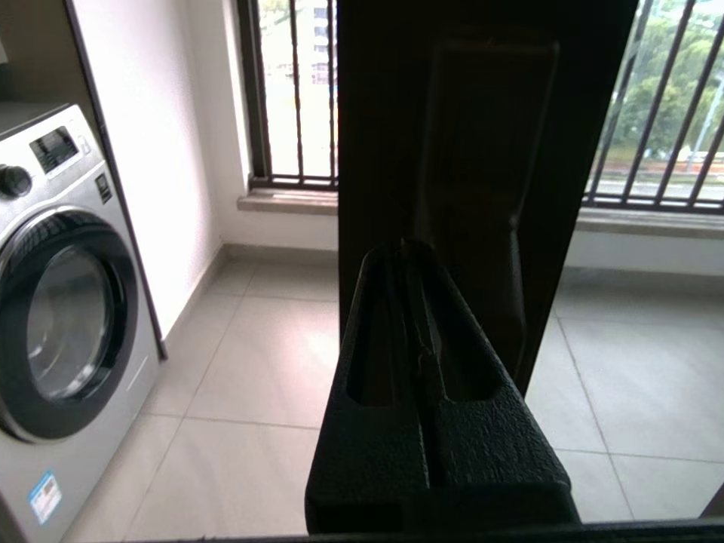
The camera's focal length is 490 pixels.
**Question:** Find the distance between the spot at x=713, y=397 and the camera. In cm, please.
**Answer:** 147.1 cm

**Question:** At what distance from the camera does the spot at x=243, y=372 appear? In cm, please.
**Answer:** 152.4 cm

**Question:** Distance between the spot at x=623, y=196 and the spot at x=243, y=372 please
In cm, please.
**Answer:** 175.7 cm

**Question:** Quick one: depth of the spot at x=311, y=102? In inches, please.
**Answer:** 78.9 in

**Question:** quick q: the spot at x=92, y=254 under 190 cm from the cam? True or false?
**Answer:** true

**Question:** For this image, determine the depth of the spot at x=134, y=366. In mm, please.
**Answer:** 1363 mm

